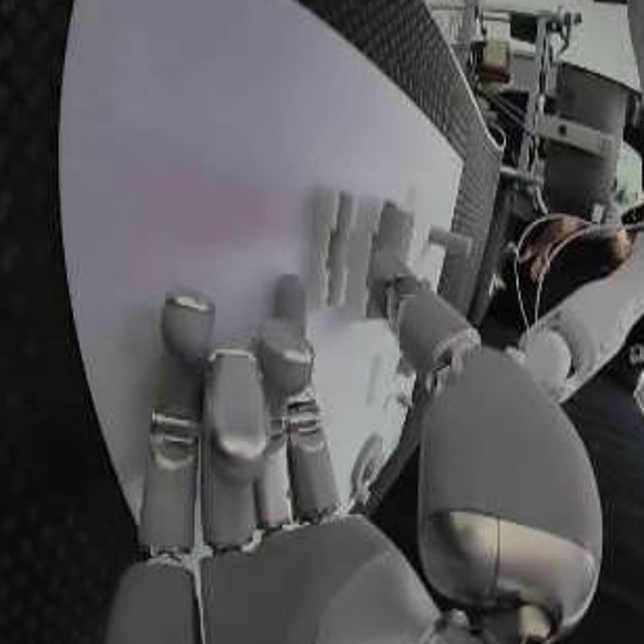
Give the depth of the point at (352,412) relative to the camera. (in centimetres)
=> Approx. 25.7 centimetres
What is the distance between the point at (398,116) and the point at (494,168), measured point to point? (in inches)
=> Approx. 19.2 inches
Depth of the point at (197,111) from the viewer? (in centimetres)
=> Approx. 8.7 centimetres
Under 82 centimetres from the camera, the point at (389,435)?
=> Yes
